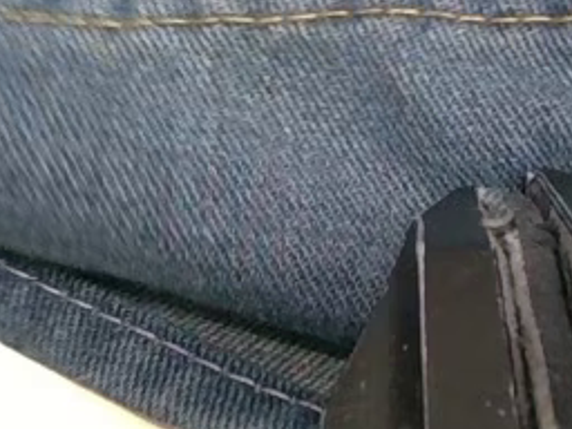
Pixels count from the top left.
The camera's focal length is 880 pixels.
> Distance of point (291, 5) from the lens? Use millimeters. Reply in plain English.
The depth of point (291, 5) is 107mm.
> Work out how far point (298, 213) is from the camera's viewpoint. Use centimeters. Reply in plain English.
Point (298, 213) sits 10.3cm from the camera.
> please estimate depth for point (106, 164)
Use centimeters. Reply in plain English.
The distance between the lens and point (106, 164) is 10.8cm.
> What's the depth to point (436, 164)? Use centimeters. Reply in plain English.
In camera coordinates, point (436, 164) has a depth of 10.0cm.
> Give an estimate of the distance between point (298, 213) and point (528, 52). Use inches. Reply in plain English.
The straight-line distance between point (298, 213) and point (528, 52) is 1.3in.
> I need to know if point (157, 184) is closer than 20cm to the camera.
yes
